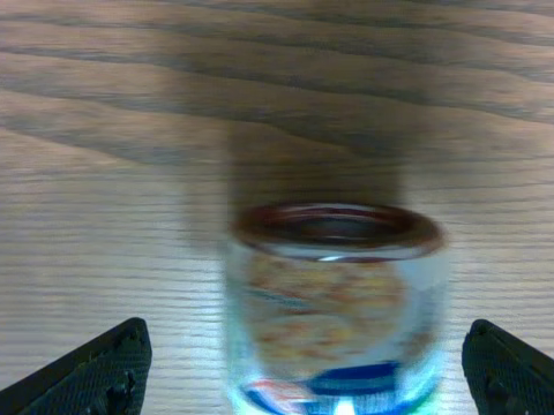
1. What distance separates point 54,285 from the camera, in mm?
Maybe 158 millimetres.
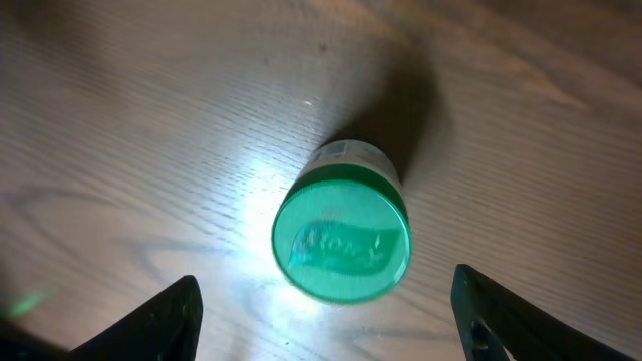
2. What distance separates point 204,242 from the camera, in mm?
Maybe 262 millimetres.
